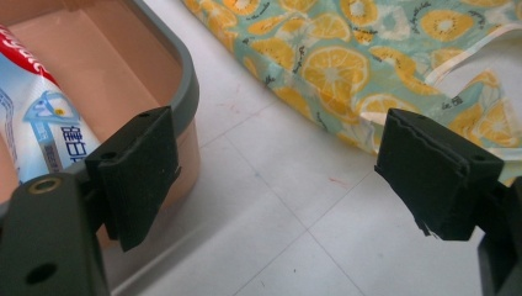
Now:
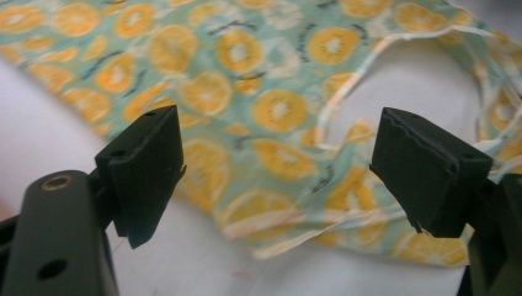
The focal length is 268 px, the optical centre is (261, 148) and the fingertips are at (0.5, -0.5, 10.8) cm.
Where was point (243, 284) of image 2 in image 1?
[339, 189]
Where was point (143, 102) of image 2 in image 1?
[266, 26]
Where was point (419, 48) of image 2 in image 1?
out of view
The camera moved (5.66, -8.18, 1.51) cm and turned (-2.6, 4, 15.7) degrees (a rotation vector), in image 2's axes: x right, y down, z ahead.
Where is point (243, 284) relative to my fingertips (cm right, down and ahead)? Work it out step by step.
Match in image 1: (339, 189)
Lens distortion: small
Without the rotation = (339, 189) rotated by (2.6, -4, -15.7) degrees = (325, 157)
Disparity in y = 157 - 284 = -127 px
Pixels from centre = 157 - 148 = 9 px
Depth = (focal length * move down - pixels from centre * move ahead) / disparity = (268 * (-8.18) - 9 * 1.51) / (-127) = (-2192.24 - 13.59) / (-127) = -2205.83 / (-127) = 17.4 cm
Right of the camera = (x - centre x) * depth / focal length = (243 - 261) * 17.4 / 268 = -1.2 cm
Down from the camera = (y - centre y) * depth / focal length = (284 - 148) * 17.4 / 268 = 8.8 cm
From the fingertips = (right, down, depth) - fingertips = (-1.2, 8.8, 17.4) - (0.5, -0.5, 10.8) = (-1.7, 9.3, 6.6) cm
Between the fingers? no
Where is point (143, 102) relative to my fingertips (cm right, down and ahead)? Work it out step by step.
Match in image 1: (266, 26)
Lens distortion: small
Without the rotation = (266, 26) rotated by (2.6, -4, -15.7) degrees = (212, 16)
Disparity in y = 16 - 102 = -86 px
Pixels from centre = 16 - 148 = -132 px
Depth = (focal length * move down - pixels from centre * move ahead) / disparity = (268 * (-8.18) - (-132) * 1.51) / (-86) = (-2192.24 - (-199.32)) / (-86) = -1992.92 / (-86) = 23.2 cm
Right of the camera = (x - centre x) * depth / focal length = (143 - 261) * 23.2 / 268 = -10.2 cm
Down from the camera = (y - centre y) * depth / focal length = (102 - 148) * 23.2 / 268 = -4.0 cm
From the fingertips = (right, down, depth) - fingertips = (-10.2, -4.0, 23.2) - (0.5, -0.5, 10.8) = (-10.7, -3.5, 12.4) cm
Between the fingers? no
